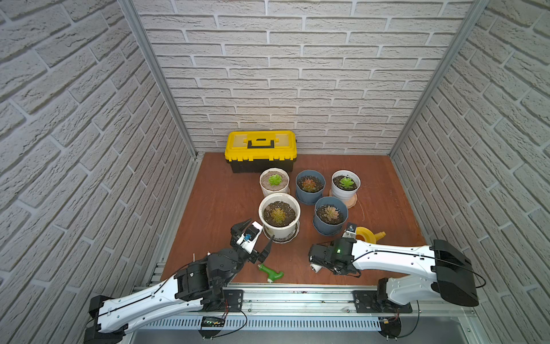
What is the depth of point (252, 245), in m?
0.596
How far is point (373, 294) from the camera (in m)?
0.760
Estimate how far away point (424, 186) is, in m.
0.985
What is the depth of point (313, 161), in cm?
120.8
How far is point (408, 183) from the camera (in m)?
1.107
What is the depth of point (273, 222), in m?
0.851
